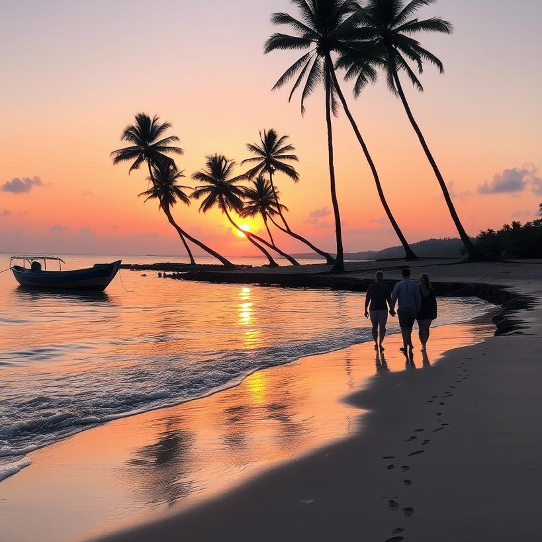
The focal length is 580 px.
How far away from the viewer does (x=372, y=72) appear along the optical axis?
39927 mm

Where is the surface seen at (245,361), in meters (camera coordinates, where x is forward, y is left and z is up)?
(13.29, 0.58, -2.05)

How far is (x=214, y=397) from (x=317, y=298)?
2513 centimetres

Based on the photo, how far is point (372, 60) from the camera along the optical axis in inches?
1517

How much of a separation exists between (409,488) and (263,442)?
2.23 m

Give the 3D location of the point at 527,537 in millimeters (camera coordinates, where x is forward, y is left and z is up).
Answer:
(3340, -1411, -1463)

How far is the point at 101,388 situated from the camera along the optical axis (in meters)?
10.4

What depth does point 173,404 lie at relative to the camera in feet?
29.9

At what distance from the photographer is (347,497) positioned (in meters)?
4.16

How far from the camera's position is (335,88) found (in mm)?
39479

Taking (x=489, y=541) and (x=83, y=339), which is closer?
(x=489, y=541)

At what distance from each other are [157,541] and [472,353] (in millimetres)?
8730

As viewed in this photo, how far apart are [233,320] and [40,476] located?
57.5 ft

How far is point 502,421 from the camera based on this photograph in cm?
601

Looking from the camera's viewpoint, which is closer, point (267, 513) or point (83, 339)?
point (267, 513)

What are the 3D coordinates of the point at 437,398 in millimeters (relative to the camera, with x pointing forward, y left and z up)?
(7588, -2114, -1619)

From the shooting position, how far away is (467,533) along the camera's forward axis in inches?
135

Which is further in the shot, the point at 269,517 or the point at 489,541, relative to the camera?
the point at 269,517

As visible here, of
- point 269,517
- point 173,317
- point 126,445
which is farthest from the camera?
point 173,317

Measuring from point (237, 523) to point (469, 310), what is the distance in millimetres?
21722

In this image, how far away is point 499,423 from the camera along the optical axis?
592 cm

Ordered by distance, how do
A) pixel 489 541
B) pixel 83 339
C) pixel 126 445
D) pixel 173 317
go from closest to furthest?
pixel 489 541 < pixel 126 445 < pixel 83 339 < pixel 173 317

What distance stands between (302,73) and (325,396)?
3422cm
